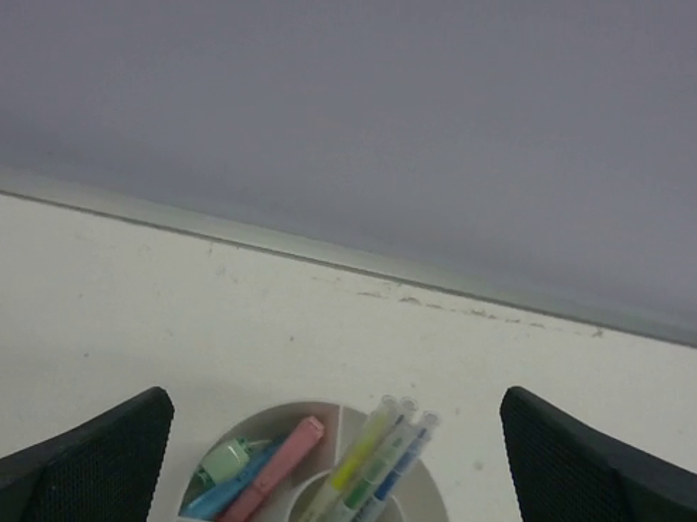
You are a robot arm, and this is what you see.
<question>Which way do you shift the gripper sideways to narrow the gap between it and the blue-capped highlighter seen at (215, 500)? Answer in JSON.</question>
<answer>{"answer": "left"}</answer>
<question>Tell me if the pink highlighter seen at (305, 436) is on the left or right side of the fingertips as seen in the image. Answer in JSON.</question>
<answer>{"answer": "left"}</answer>
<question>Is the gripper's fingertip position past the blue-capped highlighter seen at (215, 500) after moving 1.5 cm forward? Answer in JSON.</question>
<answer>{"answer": false}</answer>
